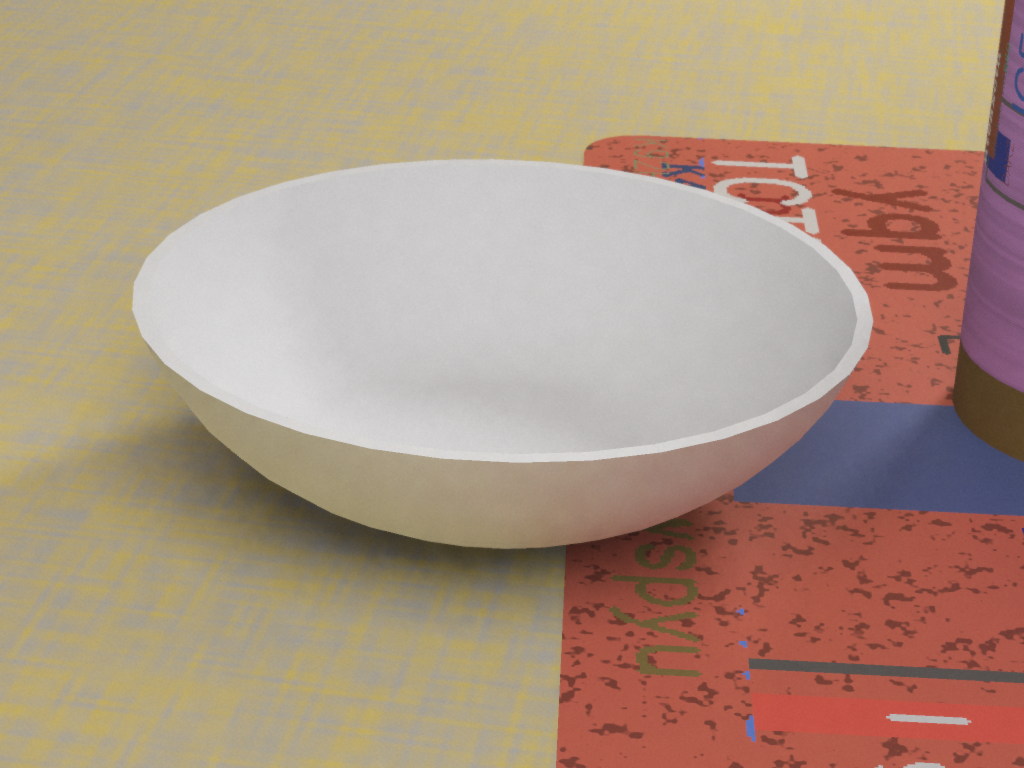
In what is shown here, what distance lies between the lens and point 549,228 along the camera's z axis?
0.49m

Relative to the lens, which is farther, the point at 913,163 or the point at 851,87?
the point at 851,87

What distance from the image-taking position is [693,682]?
38.4 cm

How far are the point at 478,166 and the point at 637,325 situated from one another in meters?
0.05

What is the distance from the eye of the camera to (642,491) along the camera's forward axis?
15.13 inches

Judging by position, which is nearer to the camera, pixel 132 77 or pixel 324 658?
pixel 324 658

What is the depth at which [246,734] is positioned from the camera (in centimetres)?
36.6

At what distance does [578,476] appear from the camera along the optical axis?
0.38m

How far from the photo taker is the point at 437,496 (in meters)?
0.38

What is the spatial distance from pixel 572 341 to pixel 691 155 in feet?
0.47

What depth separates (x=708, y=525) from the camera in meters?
0.43

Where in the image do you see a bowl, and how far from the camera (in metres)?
[501, 344], 0.486 metres

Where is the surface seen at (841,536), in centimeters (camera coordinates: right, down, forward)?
(6.3, 2.9, 43.0)

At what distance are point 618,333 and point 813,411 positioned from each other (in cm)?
9.0

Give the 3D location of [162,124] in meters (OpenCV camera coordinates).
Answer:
(-0.097, -0.072, 0.623)

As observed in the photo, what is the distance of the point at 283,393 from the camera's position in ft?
1.50

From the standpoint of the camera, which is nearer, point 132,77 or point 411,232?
point 411,232

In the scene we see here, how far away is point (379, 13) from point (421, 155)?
0.424 feet
